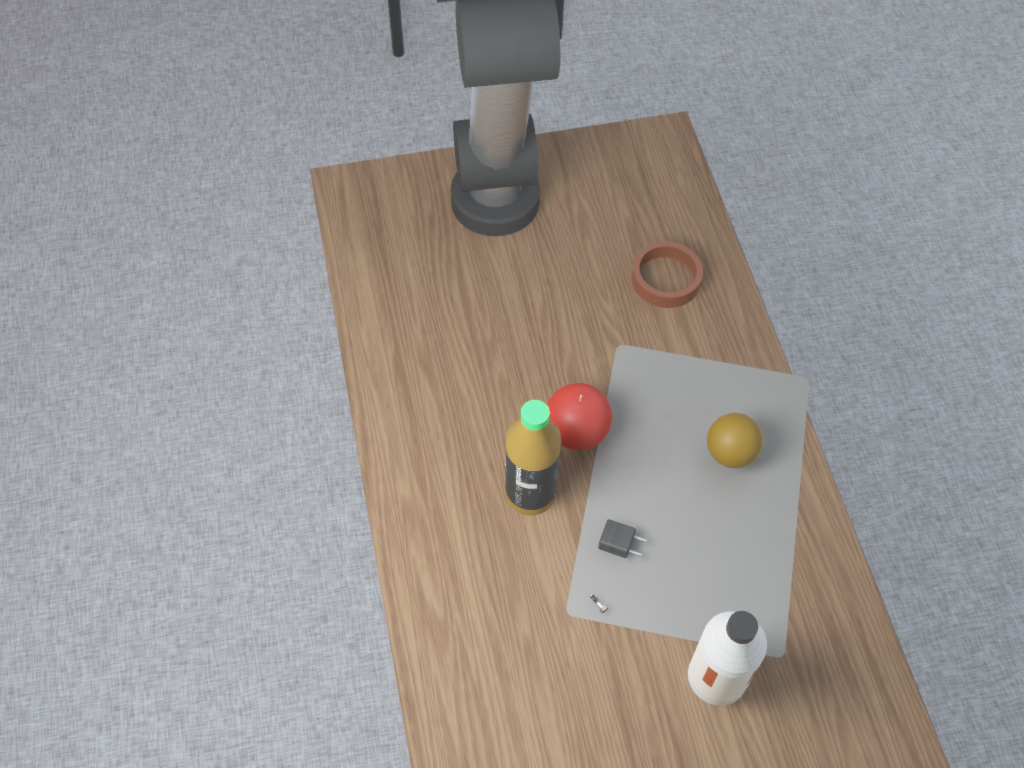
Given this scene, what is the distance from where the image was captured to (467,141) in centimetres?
152.7

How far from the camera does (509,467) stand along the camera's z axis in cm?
134.0

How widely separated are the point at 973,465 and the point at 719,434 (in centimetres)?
106.8

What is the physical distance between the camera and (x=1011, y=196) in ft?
8.580

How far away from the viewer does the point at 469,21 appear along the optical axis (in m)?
1.237

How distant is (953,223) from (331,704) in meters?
1.637

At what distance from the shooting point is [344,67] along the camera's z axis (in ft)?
9.183

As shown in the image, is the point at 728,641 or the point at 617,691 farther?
the point at 617,691

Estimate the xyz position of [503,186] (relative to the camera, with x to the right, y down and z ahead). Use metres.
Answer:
(-0.011, -0.260, 1.569)

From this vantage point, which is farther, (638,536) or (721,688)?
(638,536)

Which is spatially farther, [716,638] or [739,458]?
[739,458]

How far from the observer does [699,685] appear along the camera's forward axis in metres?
1.277

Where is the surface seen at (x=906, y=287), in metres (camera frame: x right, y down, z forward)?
(0.820, -0.201, 2.482)

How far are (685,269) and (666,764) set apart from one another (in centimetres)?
65.8

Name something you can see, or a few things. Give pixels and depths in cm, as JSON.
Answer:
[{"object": "bottle", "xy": [727, 657], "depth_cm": 119.6}, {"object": "plug", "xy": [618, 539], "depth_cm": 137.3}]

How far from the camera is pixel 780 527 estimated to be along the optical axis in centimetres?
140.7

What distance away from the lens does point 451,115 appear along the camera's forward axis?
2722 millimetres

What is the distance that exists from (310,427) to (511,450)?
1059 mm
